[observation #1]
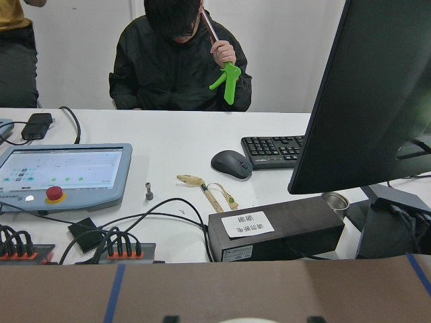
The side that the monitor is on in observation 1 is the right.
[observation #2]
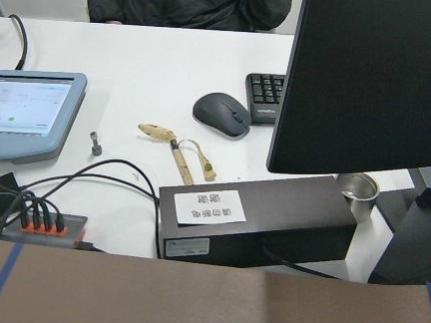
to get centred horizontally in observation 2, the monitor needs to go left.
